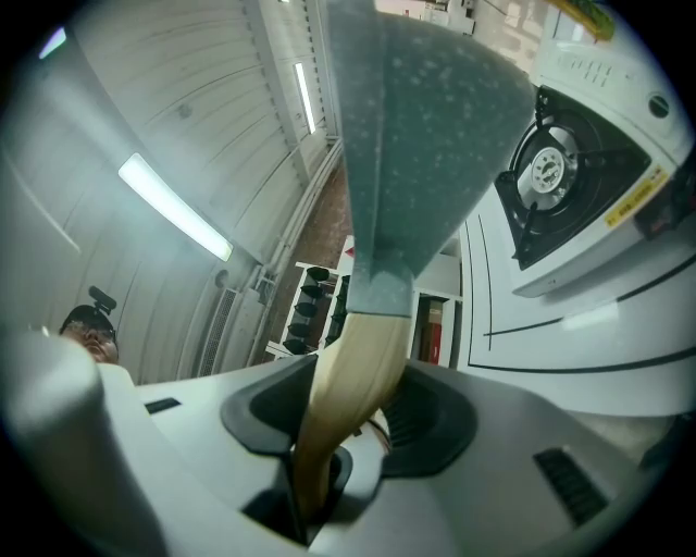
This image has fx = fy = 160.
> Distance of pixel (310, 244) from the lens?
Looks like 9.2 feet.
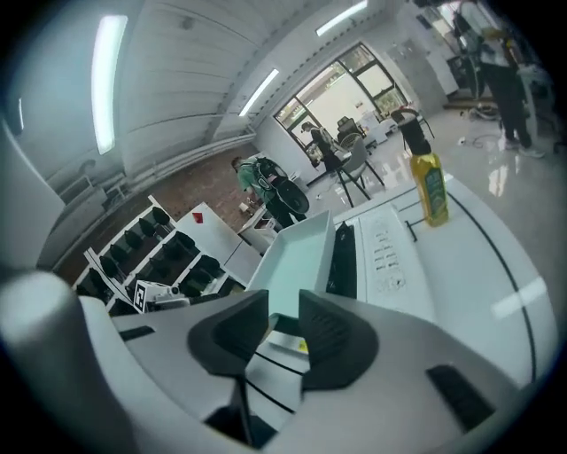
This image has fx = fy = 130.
> Distance of pixel (181, 184) from the lens?
Looks like 7.1 feet.
